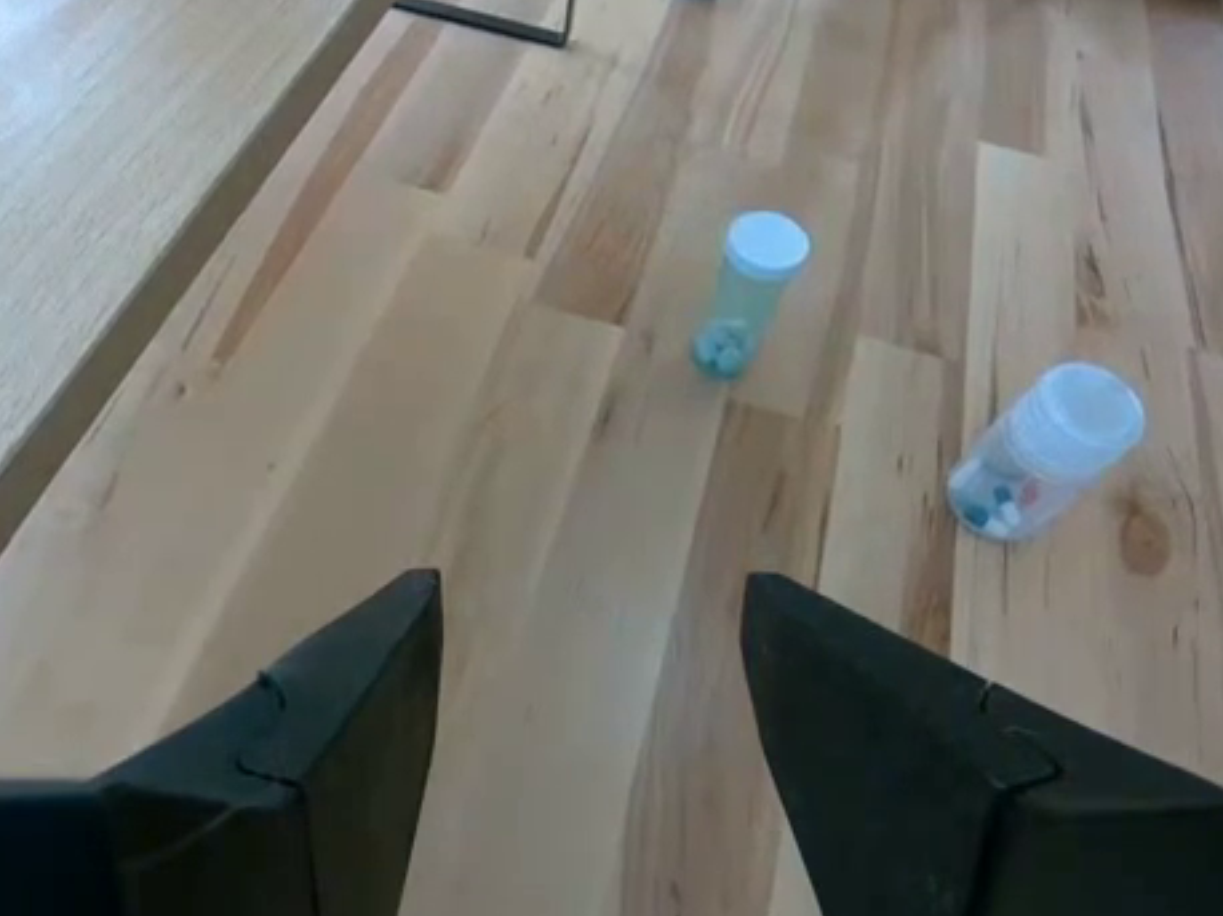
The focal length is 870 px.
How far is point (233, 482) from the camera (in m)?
0.291
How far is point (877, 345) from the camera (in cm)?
34.1
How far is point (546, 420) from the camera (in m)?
0.313
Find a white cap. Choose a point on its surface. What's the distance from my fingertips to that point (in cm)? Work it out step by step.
Where the fingertips would meet: pixel (609, 615), depth ≈ 11.0 cm
White cap: pixel (770, 244), depth ≈ 28.1 cm
Ahead = object depth - fingertip depth = 28.1 - 11.0 = 17.1 cm
Right of the fingertips ≈ 6.8 cm
Down from the fingertips ≈ -9.1 cm
Total distance = √(ahead² + right² + down²) = √(17.1² + 6.8² + (-9.1)²) = 20.5 cm
